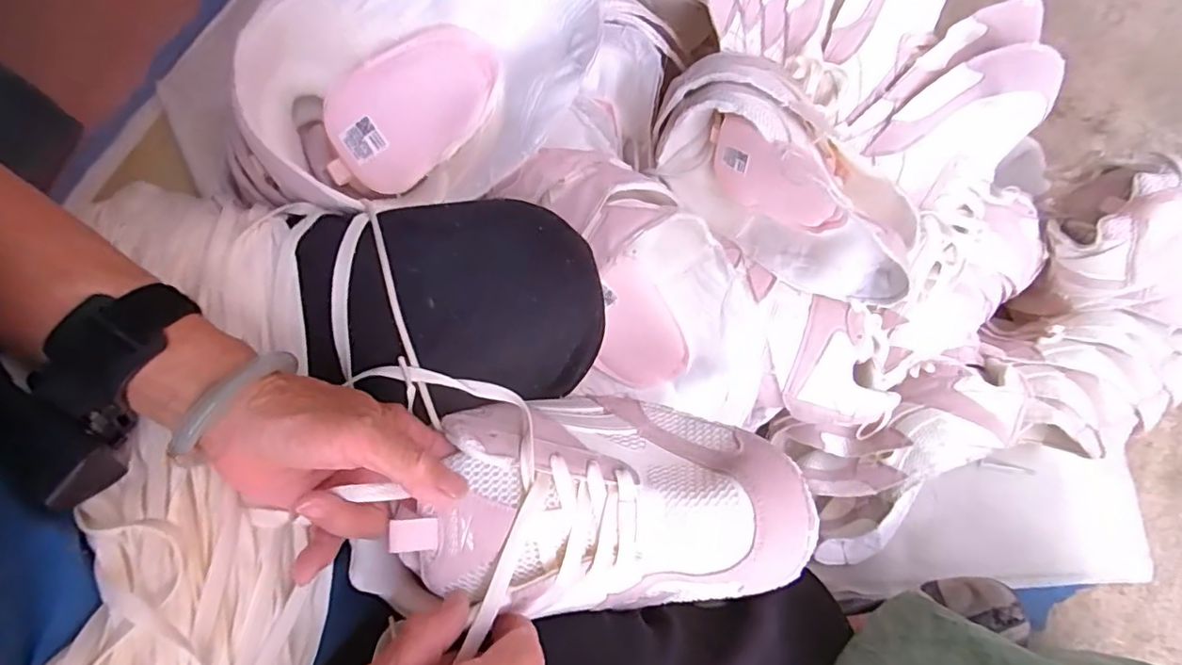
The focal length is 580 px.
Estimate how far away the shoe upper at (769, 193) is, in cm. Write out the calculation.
Opposite edges: (682, 73), (891, 305)
Real span: about 25.9 cm
Span in the image = sqrt((891 - 682)^2 + (305 - 73)^2) = 312 px
Depth = focal length * real span / span in the image = 580 * 25.9 / 312 = 48.1 cm
